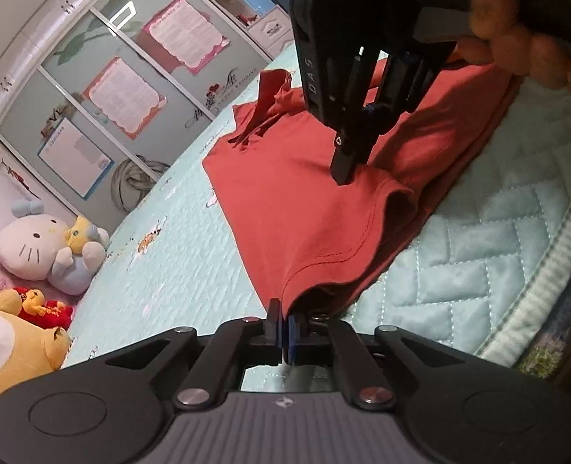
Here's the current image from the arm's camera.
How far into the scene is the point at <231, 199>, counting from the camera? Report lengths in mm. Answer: 357 mm
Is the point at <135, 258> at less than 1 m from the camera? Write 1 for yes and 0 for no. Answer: 1
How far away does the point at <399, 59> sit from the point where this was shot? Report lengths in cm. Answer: 16.1 cm
